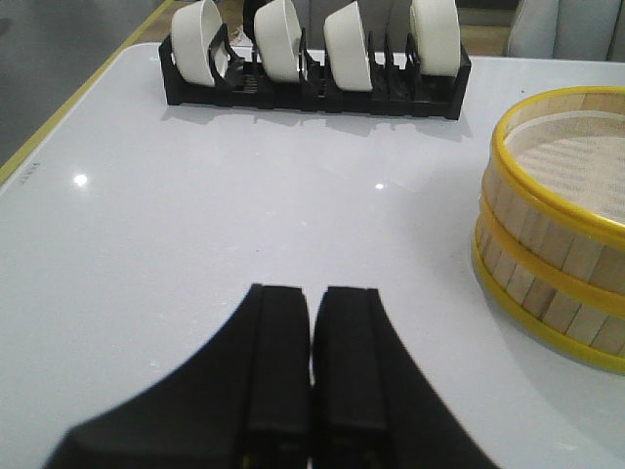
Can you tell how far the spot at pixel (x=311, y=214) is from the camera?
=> Around 0.498 m.
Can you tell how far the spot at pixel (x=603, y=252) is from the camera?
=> Around 0.310 m.
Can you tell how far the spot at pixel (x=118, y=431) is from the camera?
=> Around 0.065 m.
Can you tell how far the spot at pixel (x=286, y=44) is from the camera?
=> Around 0.620 m.
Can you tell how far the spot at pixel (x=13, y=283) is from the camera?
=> Around 0.413 m.
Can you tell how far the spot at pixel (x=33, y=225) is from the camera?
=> Around 0.470 m.
